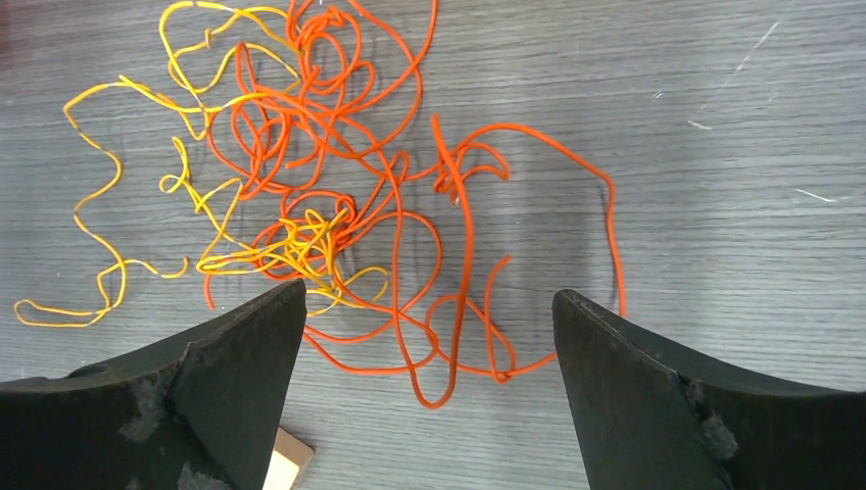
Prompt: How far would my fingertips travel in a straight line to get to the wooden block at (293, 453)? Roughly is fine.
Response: 11cm, roughly.

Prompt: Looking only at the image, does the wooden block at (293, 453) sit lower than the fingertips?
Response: Yes.

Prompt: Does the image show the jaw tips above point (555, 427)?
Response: Yes.

